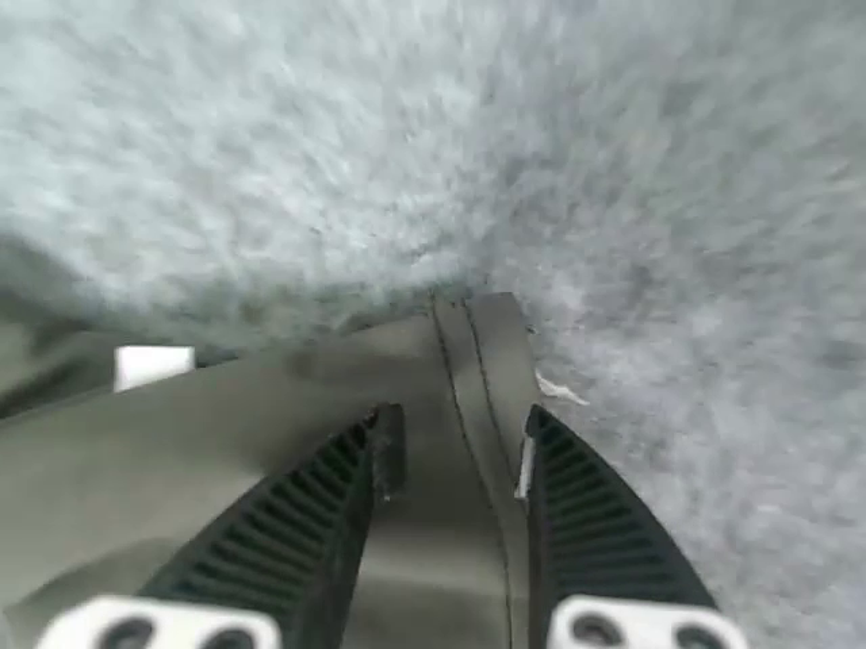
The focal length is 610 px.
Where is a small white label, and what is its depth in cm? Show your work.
Pixel: (152, 365)
Endpoints: (115, 369), (194, 369)
Apparent size = 194 - 115 = 79 px
True size ≈ 1.8 cm
Distance from the camera = focal length × true size / apparent size = 610 × 1.8 / 79 = 13.9 cm
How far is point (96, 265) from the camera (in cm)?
13.7
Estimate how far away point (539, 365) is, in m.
0.143
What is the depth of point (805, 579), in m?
0.176
